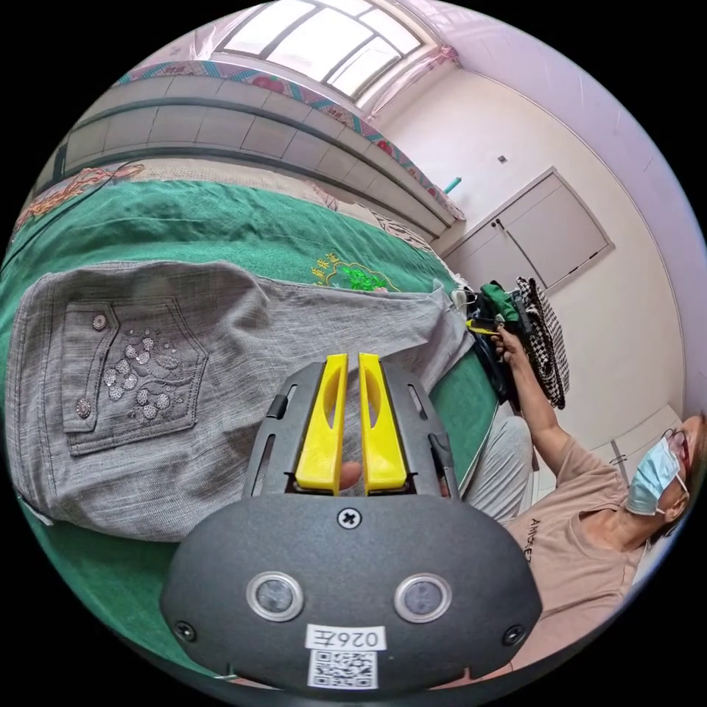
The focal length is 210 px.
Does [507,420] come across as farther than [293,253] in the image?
Yes

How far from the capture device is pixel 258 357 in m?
0.270

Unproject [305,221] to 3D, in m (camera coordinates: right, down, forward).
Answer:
(-0.146, -0.399, 0.512)

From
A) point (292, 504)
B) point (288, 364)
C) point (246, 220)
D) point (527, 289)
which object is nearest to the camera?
point (292, 504)

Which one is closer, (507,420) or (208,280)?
(208,280)

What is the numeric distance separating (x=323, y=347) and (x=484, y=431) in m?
0.656

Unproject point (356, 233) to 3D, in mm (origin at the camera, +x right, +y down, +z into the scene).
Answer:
(4, -458, 676)

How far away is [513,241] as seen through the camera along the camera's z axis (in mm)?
2233

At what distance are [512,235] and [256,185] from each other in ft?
11.146

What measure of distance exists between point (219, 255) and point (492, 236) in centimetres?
355.3

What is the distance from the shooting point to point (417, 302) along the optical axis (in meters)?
0.600

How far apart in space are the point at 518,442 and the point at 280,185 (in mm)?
1332

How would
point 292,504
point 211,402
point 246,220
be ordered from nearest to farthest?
point 292,504 < point 211,402 < point 246,220

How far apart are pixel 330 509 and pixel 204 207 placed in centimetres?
58.3

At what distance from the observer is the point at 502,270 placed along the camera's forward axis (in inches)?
97.65

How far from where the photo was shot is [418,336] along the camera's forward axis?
1.647 ft

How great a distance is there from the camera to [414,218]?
7.433ft

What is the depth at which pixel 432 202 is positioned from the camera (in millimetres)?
2066

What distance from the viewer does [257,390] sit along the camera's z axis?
25.0cm

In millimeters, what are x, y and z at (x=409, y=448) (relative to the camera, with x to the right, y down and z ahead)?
(20, 34, 72)

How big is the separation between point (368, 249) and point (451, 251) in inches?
118.43

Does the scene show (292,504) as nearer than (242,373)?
Yes

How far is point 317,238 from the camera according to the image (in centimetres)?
52.5
